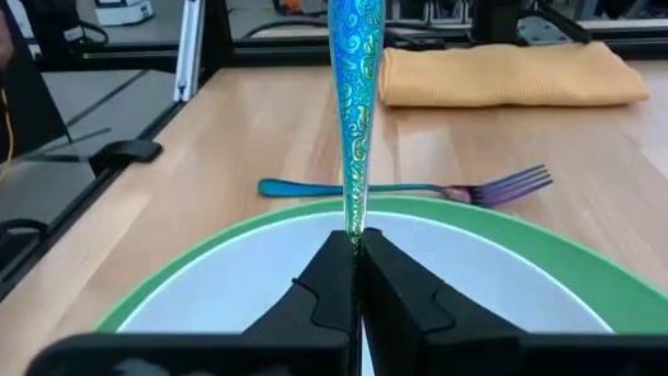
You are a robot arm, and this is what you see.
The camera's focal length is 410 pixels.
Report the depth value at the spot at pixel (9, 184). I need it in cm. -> 182.0
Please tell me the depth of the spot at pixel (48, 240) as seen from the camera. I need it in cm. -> 26.7
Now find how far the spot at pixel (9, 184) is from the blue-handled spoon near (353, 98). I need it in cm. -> 227.9
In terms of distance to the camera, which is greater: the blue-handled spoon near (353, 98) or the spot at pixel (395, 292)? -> blue-handled spoon near (353, 98)
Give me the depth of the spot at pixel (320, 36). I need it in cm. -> 56.8
